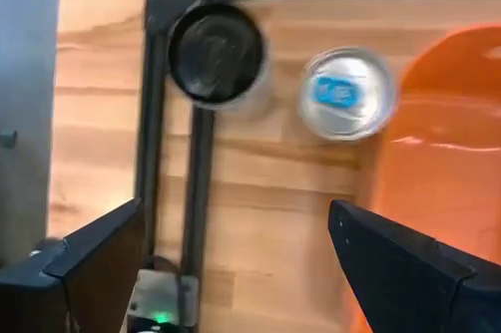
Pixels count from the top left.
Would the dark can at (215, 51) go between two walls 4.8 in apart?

Yes

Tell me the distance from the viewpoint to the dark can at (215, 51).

17.0 cm

